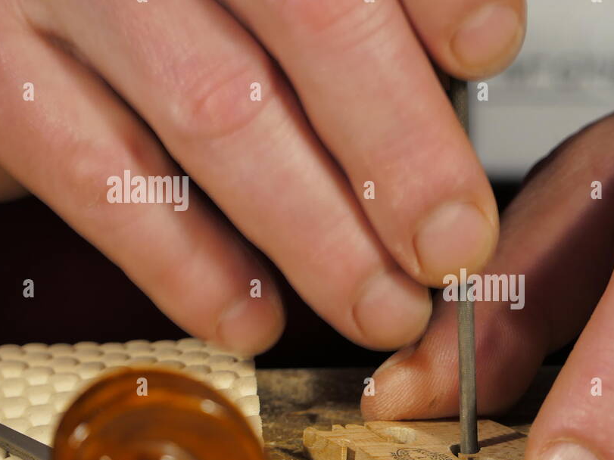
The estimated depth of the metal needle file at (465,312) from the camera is 24.9 centimeters.
